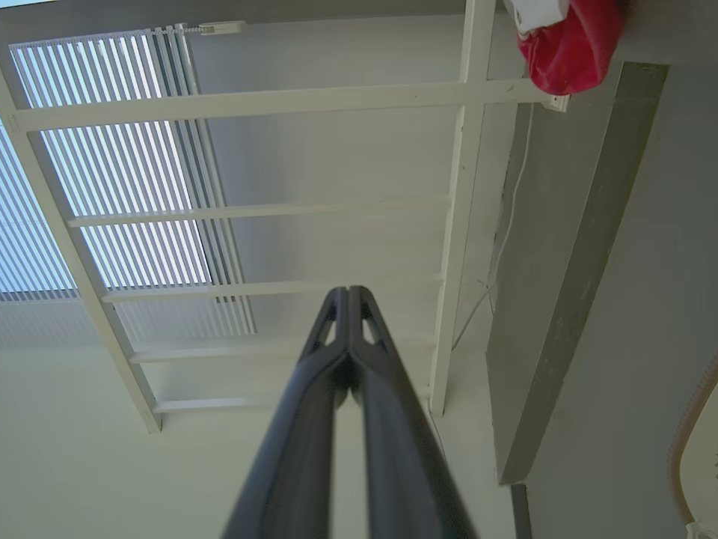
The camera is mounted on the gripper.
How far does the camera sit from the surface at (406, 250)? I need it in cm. 111.1 centimeters
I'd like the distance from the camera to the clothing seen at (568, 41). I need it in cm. 24.1 centimeters
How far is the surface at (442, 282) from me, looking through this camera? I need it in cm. 87.4 centimeters
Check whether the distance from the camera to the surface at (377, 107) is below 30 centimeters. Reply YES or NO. NO
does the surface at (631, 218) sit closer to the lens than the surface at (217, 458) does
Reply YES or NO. YES
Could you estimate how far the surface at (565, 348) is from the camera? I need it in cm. 80.3 centimeters
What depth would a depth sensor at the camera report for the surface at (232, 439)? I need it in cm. 107.3 centimeters
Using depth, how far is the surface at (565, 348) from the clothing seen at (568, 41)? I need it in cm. 71.4 centimeters
